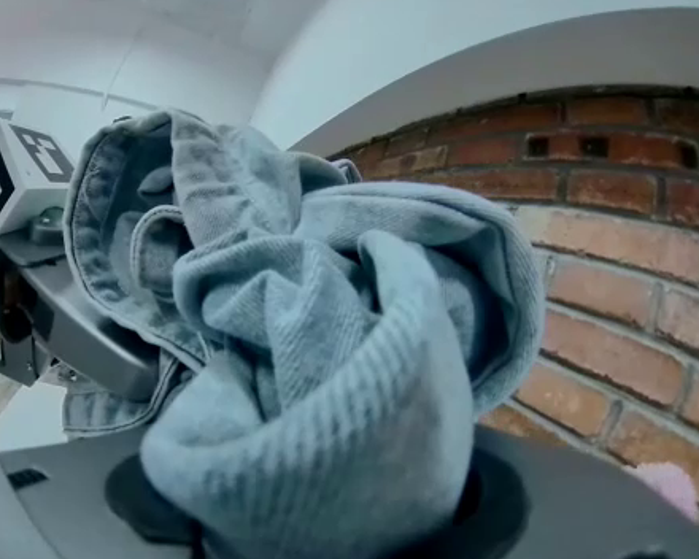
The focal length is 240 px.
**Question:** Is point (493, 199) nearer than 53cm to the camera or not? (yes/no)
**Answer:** Yes

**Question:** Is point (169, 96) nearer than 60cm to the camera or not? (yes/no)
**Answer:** No

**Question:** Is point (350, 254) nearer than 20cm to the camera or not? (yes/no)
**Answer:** Yes

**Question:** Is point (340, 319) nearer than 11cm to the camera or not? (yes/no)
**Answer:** Yes

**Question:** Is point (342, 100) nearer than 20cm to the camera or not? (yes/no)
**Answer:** No

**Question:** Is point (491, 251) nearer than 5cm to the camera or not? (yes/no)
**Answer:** No

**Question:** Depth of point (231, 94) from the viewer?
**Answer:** Roughly 185.3cm.

